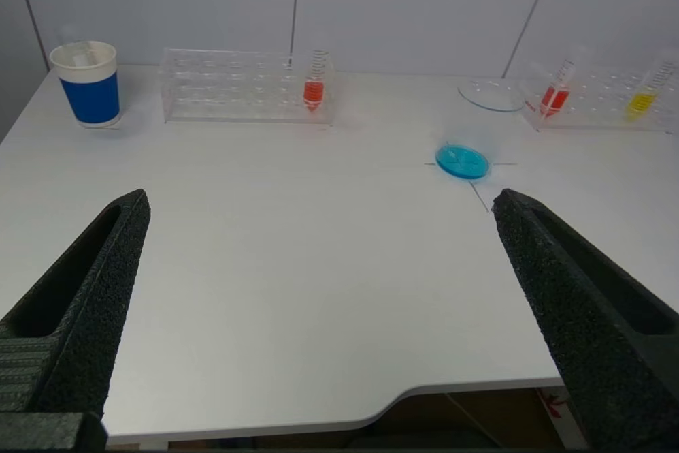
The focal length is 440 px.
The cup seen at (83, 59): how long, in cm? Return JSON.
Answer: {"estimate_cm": 11}
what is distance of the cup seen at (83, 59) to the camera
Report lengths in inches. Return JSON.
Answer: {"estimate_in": 23}
